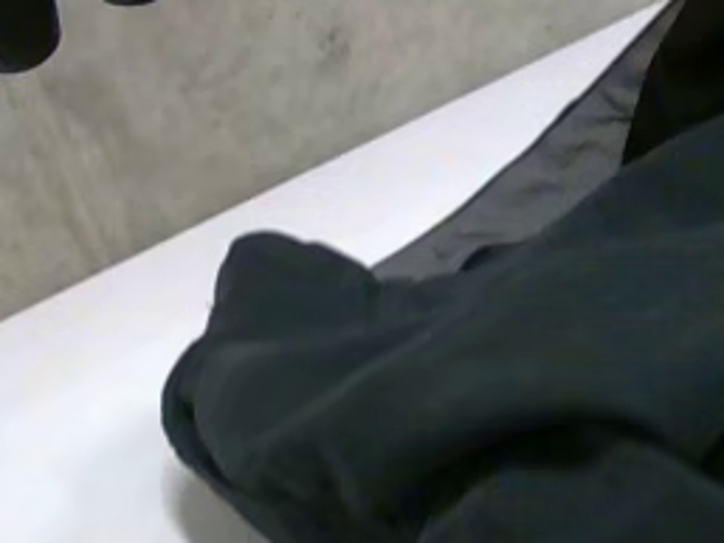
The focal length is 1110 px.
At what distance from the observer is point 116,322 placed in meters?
0.616

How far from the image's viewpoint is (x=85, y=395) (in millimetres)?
525

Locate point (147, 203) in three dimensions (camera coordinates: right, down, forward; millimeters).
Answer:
(-143, -44, 747)

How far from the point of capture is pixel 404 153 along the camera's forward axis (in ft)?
2.499

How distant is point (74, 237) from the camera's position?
72.3cm

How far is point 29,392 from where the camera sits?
1.809 ft

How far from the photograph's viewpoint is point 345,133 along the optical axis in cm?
82.0

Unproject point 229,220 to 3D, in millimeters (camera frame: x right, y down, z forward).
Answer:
(-88, -32, 743)

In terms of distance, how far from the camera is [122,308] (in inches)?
25.00

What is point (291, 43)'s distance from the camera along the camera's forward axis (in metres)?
0.788

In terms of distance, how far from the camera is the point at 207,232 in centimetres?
73.7
